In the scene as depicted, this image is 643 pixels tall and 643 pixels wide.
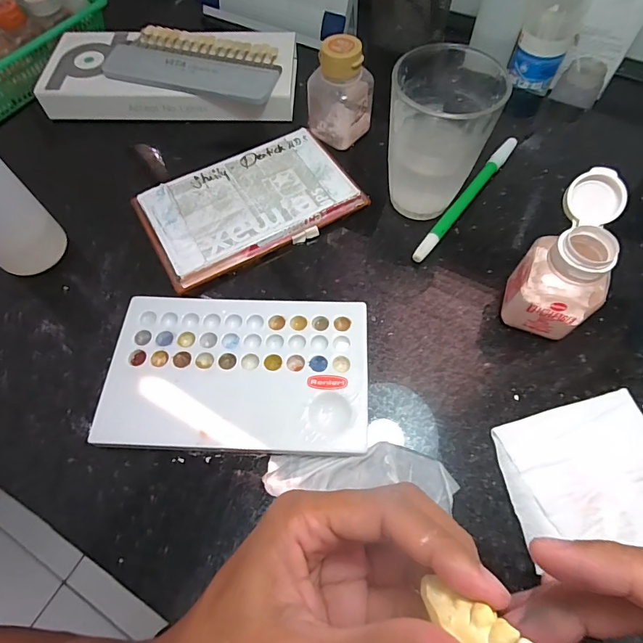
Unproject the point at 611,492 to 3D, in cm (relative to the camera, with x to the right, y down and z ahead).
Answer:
(15.2, 8.9, 21.2)

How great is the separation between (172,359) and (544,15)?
0.411 meters

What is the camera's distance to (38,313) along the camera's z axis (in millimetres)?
272

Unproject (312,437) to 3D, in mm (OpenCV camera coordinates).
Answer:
(-5, 64, 225)

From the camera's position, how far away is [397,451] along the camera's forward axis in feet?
0.748

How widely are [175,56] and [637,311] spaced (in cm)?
40.4

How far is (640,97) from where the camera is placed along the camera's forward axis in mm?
376

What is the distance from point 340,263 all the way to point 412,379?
97mm

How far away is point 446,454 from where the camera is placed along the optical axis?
228mm

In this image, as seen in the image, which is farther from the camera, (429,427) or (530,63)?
(530,63)

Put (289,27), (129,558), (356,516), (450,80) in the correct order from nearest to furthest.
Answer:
1. (356,516)
2. (129,558)
3. (450,80)
4. (289,27)

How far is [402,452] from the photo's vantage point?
0.228 m

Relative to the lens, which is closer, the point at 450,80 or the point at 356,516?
the point at 356,516

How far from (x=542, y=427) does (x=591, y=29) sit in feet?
1.118

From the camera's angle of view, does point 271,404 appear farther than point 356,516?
Yes

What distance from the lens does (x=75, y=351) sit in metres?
0.259

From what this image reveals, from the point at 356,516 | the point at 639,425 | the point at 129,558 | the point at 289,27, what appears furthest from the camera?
the point at 289,27

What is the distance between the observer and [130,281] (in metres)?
0.285

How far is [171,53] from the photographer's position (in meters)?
0.346

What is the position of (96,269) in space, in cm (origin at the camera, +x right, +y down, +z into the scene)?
(-16.0, -3.7, 28.8)

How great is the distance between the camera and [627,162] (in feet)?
1.066

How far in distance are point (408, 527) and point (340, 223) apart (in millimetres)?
218

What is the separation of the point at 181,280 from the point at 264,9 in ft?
1.037
